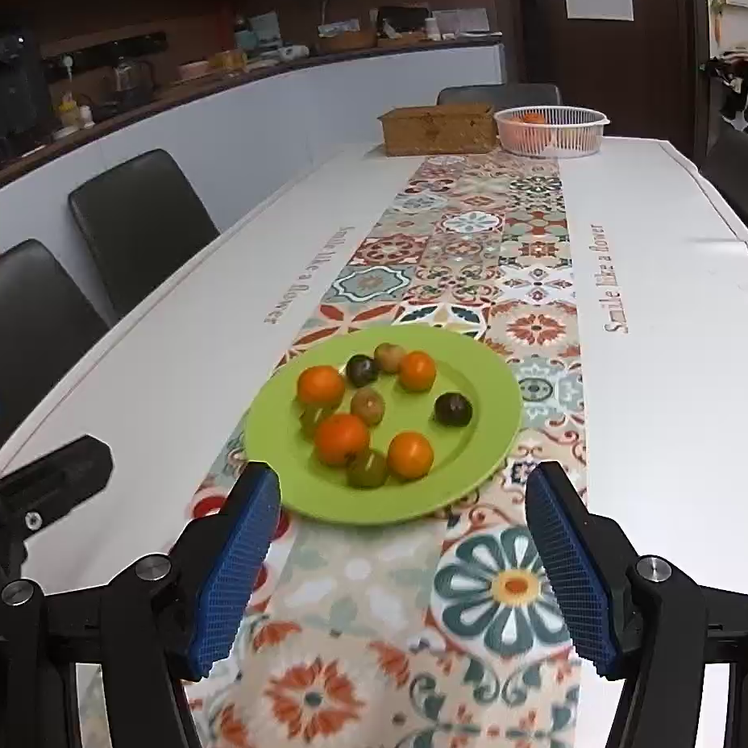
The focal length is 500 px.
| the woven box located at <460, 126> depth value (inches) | 40.9 |
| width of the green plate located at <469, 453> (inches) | 8.2 |
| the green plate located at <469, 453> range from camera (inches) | 13.4 |
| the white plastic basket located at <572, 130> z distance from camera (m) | 0.946 |
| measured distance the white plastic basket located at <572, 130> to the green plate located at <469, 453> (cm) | 85.6 |
